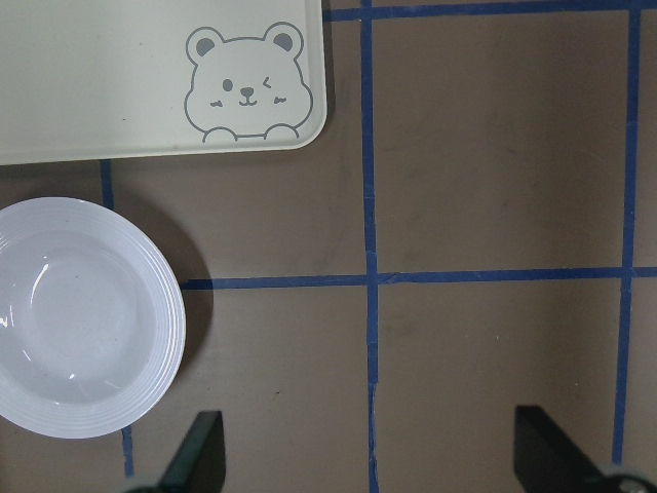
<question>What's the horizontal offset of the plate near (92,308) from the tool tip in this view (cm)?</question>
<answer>23.9 centimeters left</answer>
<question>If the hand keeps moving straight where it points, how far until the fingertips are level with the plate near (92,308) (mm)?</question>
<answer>289 millimeters</answer>
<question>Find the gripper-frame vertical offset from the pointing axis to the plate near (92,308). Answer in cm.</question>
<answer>2.8 centimeters down</answer>
